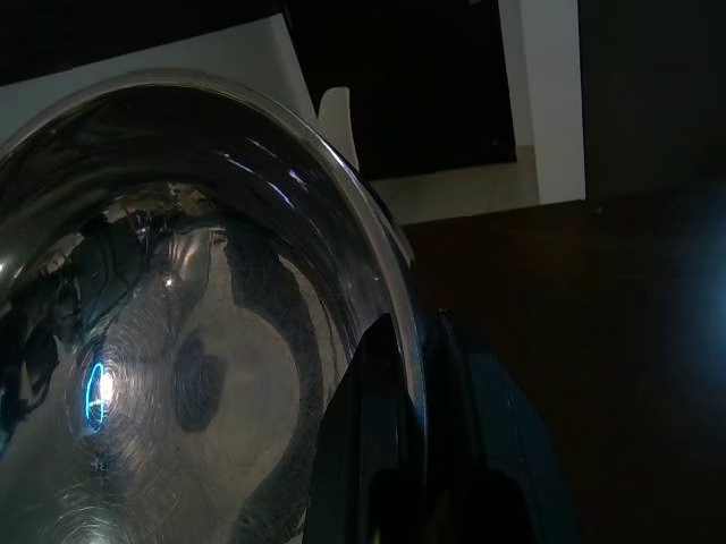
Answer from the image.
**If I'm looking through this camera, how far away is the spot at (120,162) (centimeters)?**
13.7 centimeters

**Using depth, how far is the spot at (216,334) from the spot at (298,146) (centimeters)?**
6.7 centimeters

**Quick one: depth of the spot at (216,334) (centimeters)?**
13.7 centimeters

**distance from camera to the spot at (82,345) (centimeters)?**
14.9 centimeters

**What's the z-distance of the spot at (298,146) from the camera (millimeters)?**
98 millimeters

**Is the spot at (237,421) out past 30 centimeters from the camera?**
no

